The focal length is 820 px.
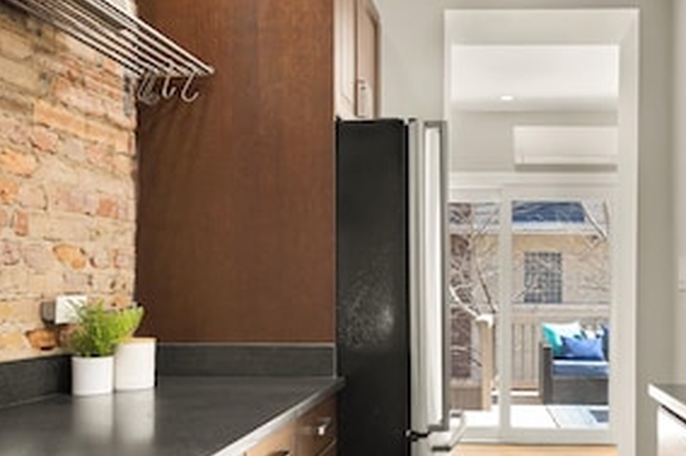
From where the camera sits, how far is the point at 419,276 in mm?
2519

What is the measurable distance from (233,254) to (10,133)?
0.78 m

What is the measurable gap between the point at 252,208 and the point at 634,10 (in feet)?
6.50

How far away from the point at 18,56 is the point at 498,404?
189 inches

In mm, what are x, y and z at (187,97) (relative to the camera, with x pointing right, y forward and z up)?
(-479, 2771, 406)

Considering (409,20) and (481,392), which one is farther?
(481,392)

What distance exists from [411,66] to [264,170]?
1.19m

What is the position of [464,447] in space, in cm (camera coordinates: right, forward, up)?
(92, 598, -165)

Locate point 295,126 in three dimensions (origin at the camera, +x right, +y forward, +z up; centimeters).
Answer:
(-14, 268, 31)

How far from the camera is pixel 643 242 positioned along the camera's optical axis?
11.3 ft

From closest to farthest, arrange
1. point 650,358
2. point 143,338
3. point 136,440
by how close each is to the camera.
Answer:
point 136,440
point 143,338
point 650,358

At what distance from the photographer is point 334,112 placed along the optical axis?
2679 millimetres

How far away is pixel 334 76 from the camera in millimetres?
2682

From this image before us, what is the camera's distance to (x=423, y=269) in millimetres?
2534

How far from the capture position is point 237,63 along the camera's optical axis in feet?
9.02

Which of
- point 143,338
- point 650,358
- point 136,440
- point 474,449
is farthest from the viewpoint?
point 474,449

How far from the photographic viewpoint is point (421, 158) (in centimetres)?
255

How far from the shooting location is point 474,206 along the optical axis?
6391 millimetres

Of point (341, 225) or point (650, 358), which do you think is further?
point (650, 358)

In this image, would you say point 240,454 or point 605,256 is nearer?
point 240,454

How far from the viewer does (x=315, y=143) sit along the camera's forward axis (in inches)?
105

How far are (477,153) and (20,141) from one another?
4645mm

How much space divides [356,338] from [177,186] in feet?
2.47
